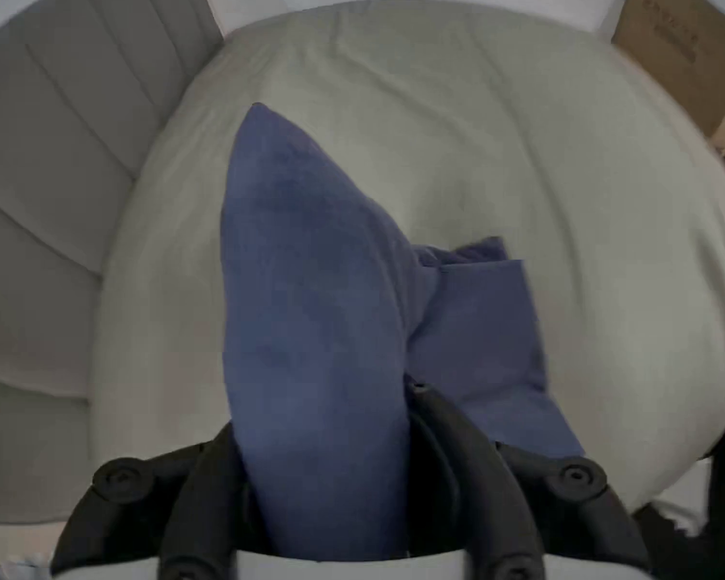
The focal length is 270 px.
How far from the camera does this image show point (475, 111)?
0.888ft

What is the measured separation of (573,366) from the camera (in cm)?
17.7

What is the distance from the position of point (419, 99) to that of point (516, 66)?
236 millimetres

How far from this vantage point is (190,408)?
0.659 feet

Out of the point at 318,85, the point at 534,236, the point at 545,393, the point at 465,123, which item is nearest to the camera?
the point at 545,393

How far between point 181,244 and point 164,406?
0.170 meters

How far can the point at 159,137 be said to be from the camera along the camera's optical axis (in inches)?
13.15

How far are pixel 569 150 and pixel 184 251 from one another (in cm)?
46.1

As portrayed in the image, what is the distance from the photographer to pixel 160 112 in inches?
12.95

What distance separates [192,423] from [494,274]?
0.949ft

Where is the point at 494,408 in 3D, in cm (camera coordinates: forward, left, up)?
(18.1, -9.9, -9.1)

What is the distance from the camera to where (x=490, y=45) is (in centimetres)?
33.9

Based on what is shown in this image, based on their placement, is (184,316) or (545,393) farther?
(184,316)

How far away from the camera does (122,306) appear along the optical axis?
23.9 cm

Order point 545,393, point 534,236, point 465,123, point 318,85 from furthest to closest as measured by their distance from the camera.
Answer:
point 318,85
point 465,123
point 534,236
point 545,393

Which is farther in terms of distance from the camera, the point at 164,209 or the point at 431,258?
the point at 164,209

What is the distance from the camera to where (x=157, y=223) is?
26.6 cm

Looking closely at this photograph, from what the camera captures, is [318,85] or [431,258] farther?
[318,85]

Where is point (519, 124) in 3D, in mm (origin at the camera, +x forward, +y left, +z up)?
(260, -198, 198)

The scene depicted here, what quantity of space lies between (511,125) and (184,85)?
1.991 feet

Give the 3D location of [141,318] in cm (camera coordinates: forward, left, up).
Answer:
(23.2, 23.6, -3.8)

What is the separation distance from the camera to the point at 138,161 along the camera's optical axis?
30.2 cm

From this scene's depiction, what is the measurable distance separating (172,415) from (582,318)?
0.374 meters
